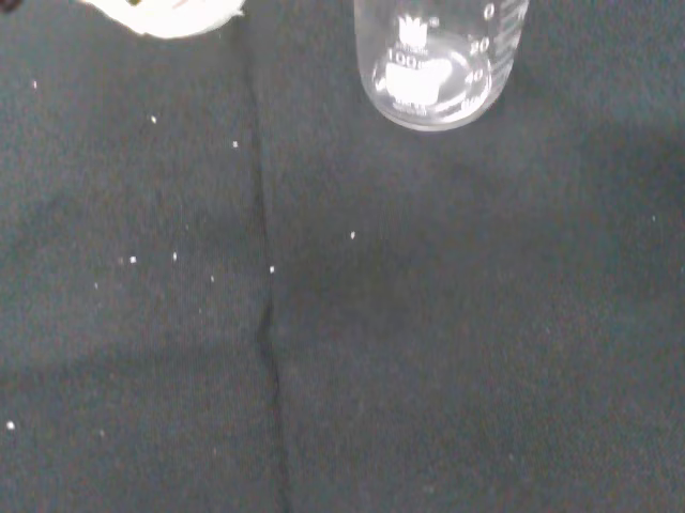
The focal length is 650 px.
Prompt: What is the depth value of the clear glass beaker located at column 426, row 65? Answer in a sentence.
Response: It's roughly 7.4 inches from the lens.

